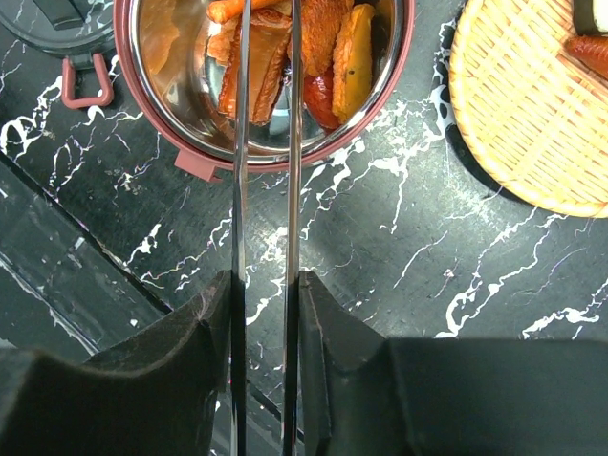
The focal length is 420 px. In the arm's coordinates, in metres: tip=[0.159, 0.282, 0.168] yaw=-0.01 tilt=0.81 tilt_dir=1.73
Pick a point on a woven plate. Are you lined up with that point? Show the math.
Woven plate: pixel (579, 141)
Going straight down, the gripper lands at: (309, 238)
Gap right in the image: about 0.171 m
Gap up in the image: about 0.064 m
Image right, in the arm's axes = (cos(yaw), sin(yaw)) = (cos(-0.01), sin(-0.01)) = (1.000, -0.010)
Image up, in the arm's axes = (-sin(yaw), cos(yaw)) = (0.010, 1.000)
Move = gap right * image right + gap up * image up = 0.171 * (1.000, -0.010) + 0.064 * (0.010, 1.000) = (0.172, 0.062) m
Target = tip + move = (0.159, 0.282) + (0.172, 0.062) = (0.331, 0.344) m
Distance to move = sqrt(0.172^2 + 0.062^2) = 0.183 m
Lined up (within 0.02 m)? 0.183 >= 0.02, so no
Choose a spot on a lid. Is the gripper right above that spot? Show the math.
Lid: pixel (61, 25)
Going straight down, the gripper lands at: (309, 238)
Gap right in the image: about -0.179 m
Gap up in the image: about 0.155 m
Image right, in the arm's axes = (cos(yaw), sin(yaw)) = (cos(-0.01), sin(-0.01)) = (1.000, -0.010)
Image up, in the arm's axes = (-sin(yaw), cos(yaw)) = (0.010, 1.000)
Move = gap right * image right + gap up * image up = -0.179 * (1.000, -0.010) + 0.155 * (0.010, 1.000) = (-0.177, 0.157) m
Target = tip + move = (0.159, 0.282) + (-0.177, 0.157) = (-0.018, 0.439) m
Distance to move = sqrt((-0.177)^2 + 0.157^2) = 0.237 m
Lined up (within 0.02 m)? 0.237 >= 0.02, so no
